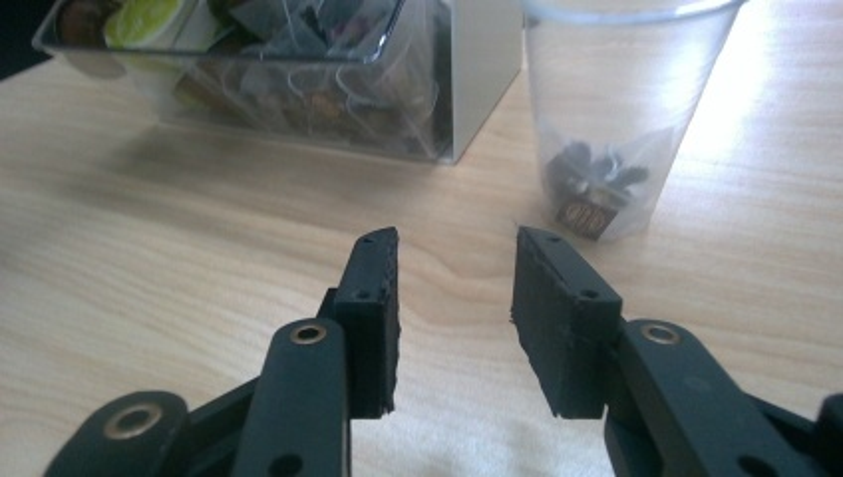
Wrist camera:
Q: Find the true width of the small brown tag. (Unit: millimeters)
A: ~20 millimetres.
Q: What's the depth of the cup in this frame? (Unit: millimeters)
A: ~123 millimetres.
Q: Estimate depth: the small brown tag. (Unit: millimeters)
A: ~179 millimetres.
